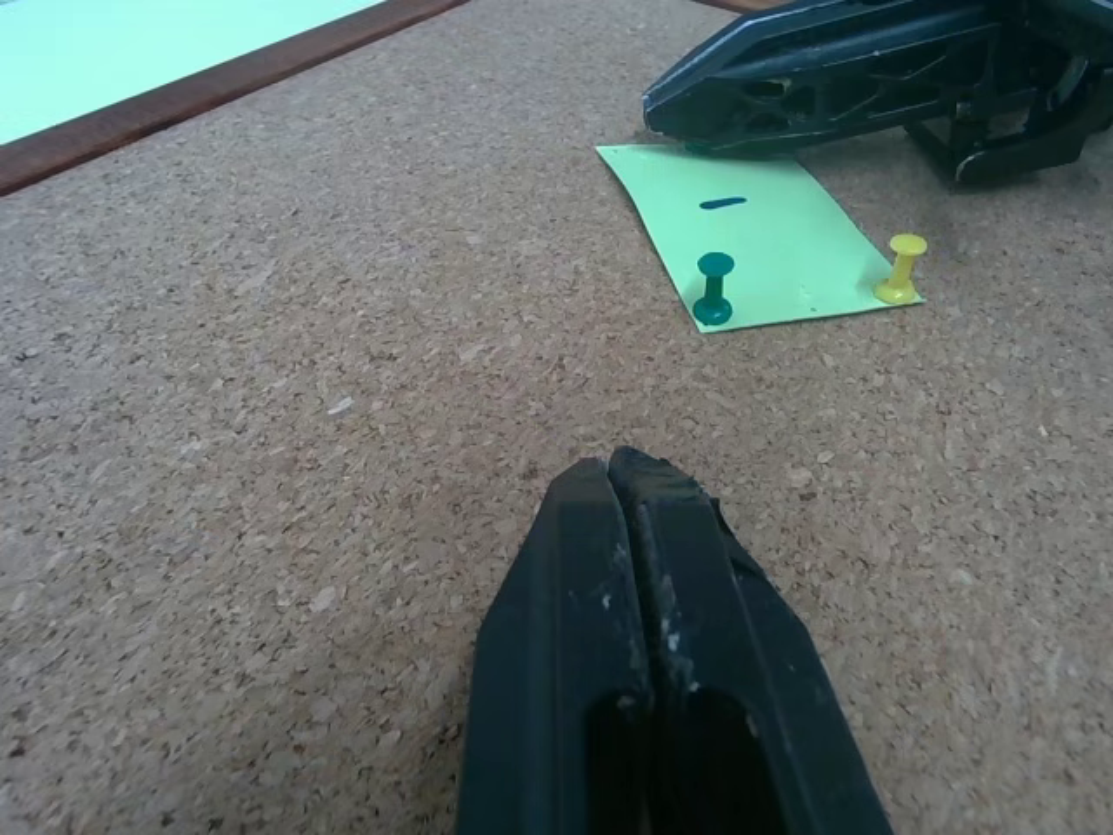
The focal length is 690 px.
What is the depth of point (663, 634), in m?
0.061
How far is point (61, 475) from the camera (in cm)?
10.6
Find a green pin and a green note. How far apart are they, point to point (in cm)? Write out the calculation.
Green pin: at (713, 308), depth ≈ 13.6 cm
Green note: at (806, 265), depth ≈ 15.0 cm
Gap across the image ≈ 2.6 cm
Depth gap = 15.0 − 13.6 = 1.4 cm
Straight-line distance = √(gap across the image² + depth gap²) = √(2.6² + 1.4²) = 3.0 cm
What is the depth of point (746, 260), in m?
0.150
